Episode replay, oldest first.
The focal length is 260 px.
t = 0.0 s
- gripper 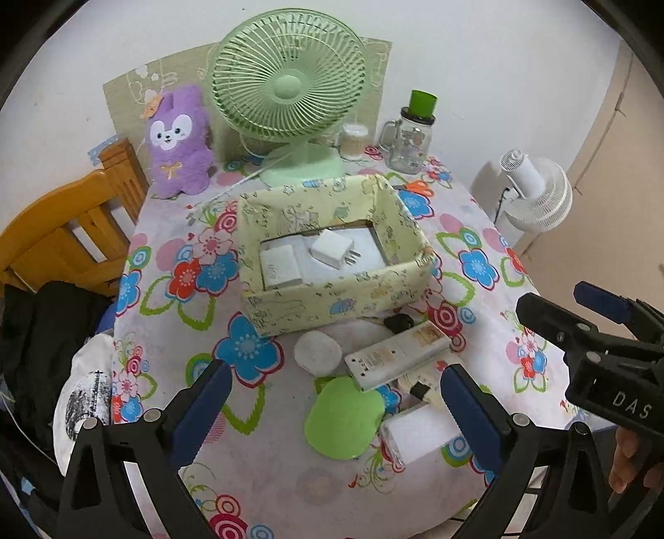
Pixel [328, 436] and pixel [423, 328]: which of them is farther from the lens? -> pixel [423, 328]
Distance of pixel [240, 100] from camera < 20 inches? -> yes
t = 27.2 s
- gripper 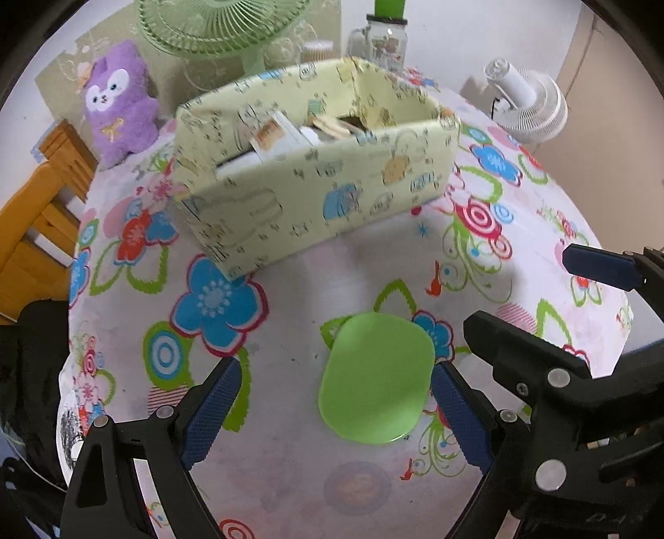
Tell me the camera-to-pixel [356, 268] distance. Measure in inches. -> 7.9 inches
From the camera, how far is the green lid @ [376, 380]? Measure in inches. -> 6.4 inches
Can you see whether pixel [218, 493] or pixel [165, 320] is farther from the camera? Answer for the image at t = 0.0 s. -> pixel [165, 320]
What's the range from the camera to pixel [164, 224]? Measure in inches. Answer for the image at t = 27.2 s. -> 8.7 inches
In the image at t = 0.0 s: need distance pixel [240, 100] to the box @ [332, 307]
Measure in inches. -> 11.3 inches
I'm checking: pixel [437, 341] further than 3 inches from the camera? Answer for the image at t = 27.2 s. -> yes
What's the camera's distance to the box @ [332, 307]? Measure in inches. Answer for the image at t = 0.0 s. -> 10.3 inches
